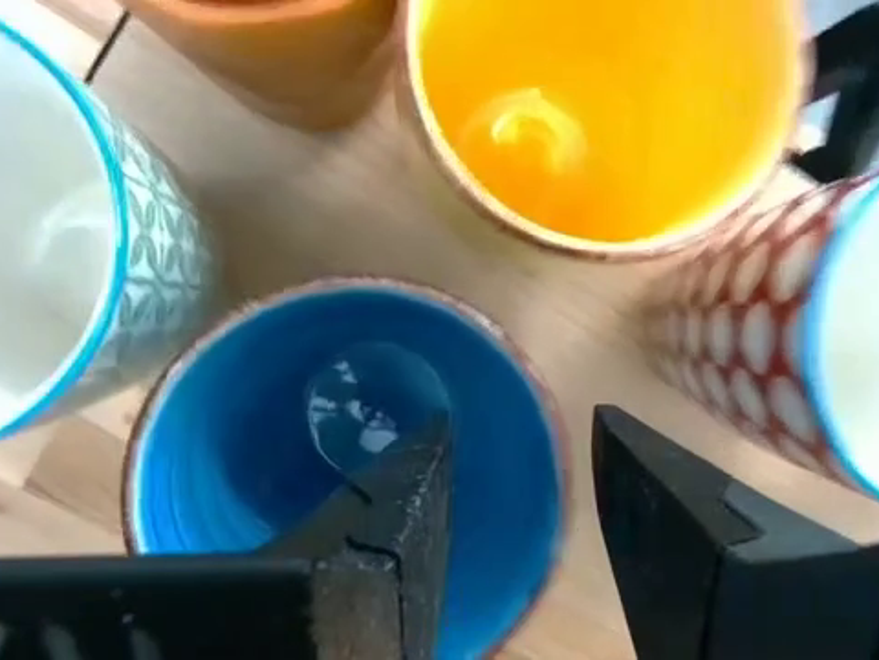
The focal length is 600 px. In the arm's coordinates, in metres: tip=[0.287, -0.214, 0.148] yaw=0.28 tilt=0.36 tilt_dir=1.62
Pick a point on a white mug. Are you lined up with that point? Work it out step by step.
White mug: at (46, 268)
Spot straight below the gripper: (473, 379)
Gap right in the picture ≈ -0.145 m
Gap up in the picture ≈ 0.039 m
Picture right, in the arm's axes = (cos(yaw), sin(yaw)) = (cos(0.28), sin(0.28)) = (0.961, 0.276)
Picture up, in the arm's axes = (-sin(yaw), cos(yaw)) = (-0.276, 0.961)
Move = gap right · picture right + gap up · picture up = -0.145 · (0.961, 0.276) + 0.039 · (-0.276, 0.961) = (-0.150, -0.003) m
Goal = tip + move = (0.287, -0.214) + (-0.150, -0.003) = (0.137, -0.217) m
Length of the move = √((-0.150)² + (-0.003)²) = 0.150 m
Lined up (within 0.02 m)? 0.150 ≥ 0.02, so no
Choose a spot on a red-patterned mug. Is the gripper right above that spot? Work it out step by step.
Red-patterned mug: at (848, 319)
Spot straight below the gripper: (473, 379)
Gap right in the picture ≈ 0.070 m
Gap up in the picture ≈ 0.020 m
Picture right, in the arm's axes = (cos(yaw), sin(yaw)) = (cos(0.28), sin(0.28)) = (0.961, 0.276)
Picture up, in the arm's axes = (-sin(yaw), cos(yaw)) = (-0.276, 0.961)
Move = gap right · picture right + gap up · picture up = 0.070 · (0.961, 0.276) + 0.020 · (-0.276, 0.961) = (0.062, 0.039) m
Goal = tip + move = (0.287, -0.214) + (0.062, 0.039) = (0.349, -0.175) m
Length of the move = √(0.062² + 0.039²) = 0.073 m
Lined up (within 0.02 m)? 0.073 ≥ 0.02, so no
